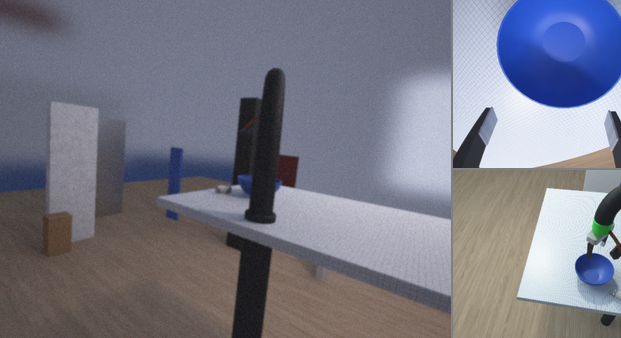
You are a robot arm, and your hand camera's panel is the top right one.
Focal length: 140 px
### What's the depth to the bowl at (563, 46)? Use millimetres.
~240 millimetres

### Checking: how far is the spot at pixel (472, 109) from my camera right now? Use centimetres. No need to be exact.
~39 centimetres

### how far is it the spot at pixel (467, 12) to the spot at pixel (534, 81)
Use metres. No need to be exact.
~0.20 metres

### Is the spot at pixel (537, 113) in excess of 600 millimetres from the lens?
no

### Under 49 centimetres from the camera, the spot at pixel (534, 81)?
yes

